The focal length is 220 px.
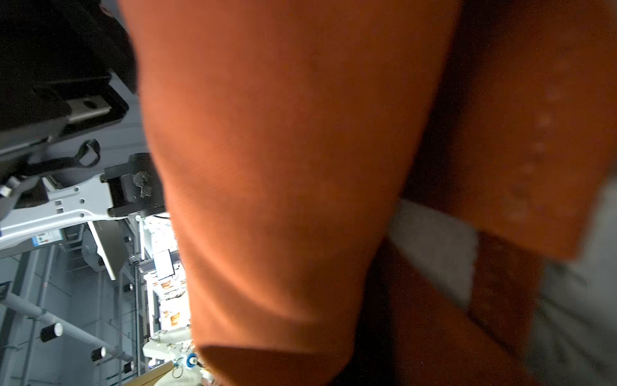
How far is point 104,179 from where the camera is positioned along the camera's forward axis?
299 mm

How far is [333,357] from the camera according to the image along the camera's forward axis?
0.06 metres

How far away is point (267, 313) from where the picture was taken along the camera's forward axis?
5.4cm

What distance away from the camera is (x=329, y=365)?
0.06 meters

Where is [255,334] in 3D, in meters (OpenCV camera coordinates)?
(-0.012, 0.035, 0.056)

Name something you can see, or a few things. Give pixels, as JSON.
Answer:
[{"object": "rust-orange skirt", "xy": [284, 167]}]

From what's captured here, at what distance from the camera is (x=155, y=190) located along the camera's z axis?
1.072 ft

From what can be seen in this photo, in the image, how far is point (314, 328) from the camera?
2.21 inches

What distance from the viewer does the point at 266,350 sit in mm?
56

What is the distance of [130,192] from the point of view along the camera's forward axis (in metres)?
0.30
